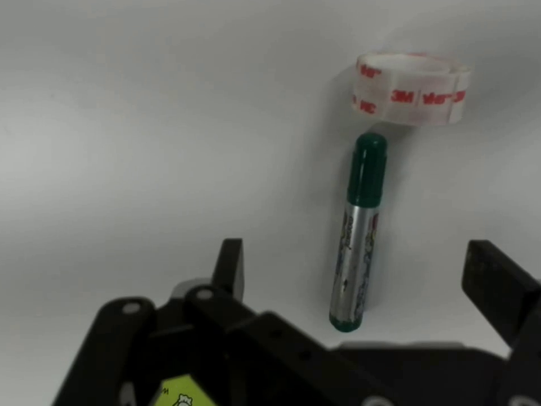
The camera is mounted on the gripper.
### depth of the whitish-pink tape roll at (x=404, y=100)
6.1 in

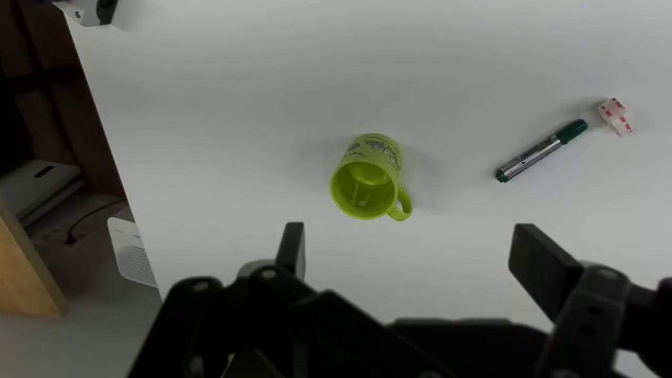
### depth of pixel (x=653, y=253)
21.7 in

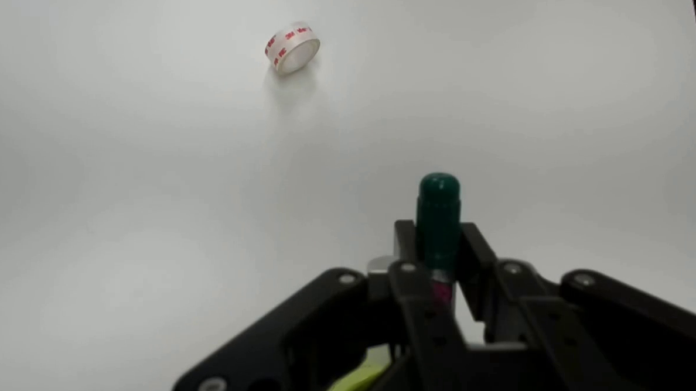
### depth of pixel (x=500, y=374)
3.4 in

